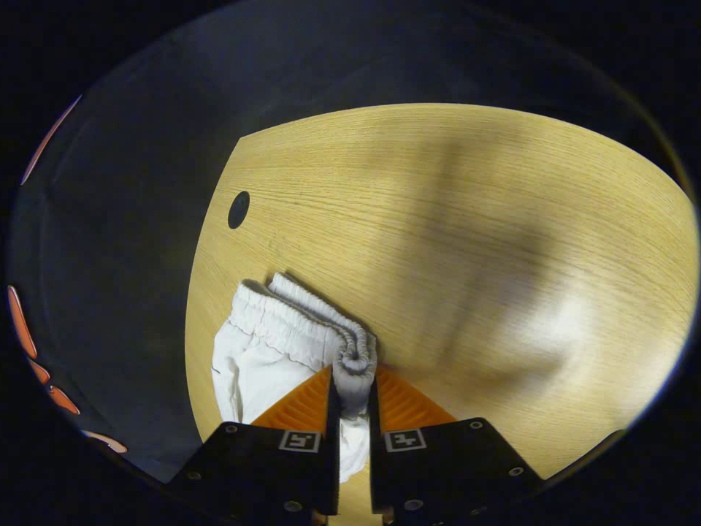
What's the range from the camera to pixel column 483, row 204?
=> roughly 11.2 centimeters
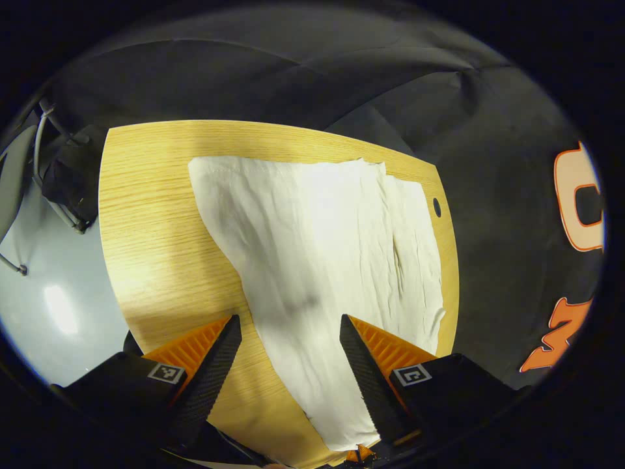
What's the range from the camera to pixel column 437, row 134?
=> roughly 49.8 centimeters
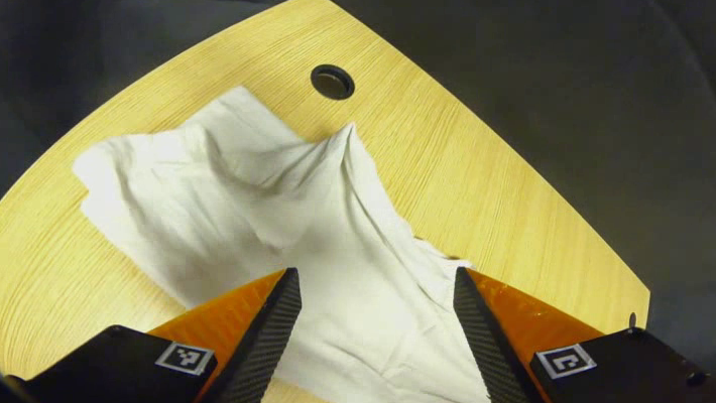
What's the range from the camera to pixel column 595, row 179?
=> roughly 41.7 centimeters
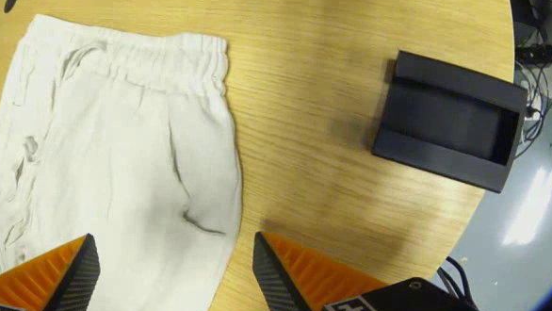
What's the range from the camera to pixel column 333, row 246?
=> roughly 17.2 centimeters
